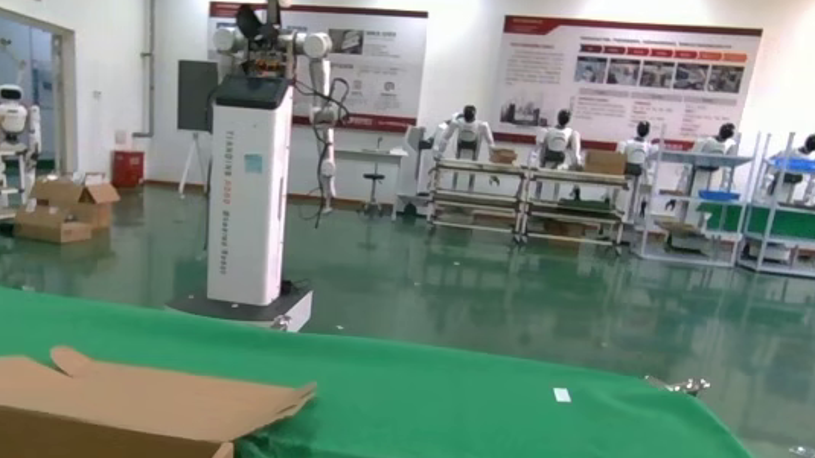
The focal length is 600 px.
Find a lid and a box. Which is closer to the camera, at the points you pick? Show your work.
Lid: pixel (130, 397), depth ≈ 59.4 cm
Box: pixel (600, 162), depth ≈ 585.7 cm
Comparison: 59.4 < 585.7
Answer: lid
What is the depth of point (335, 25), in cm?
625.1
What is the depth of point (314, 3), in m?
6.245
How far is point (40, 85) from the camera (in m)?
6.046
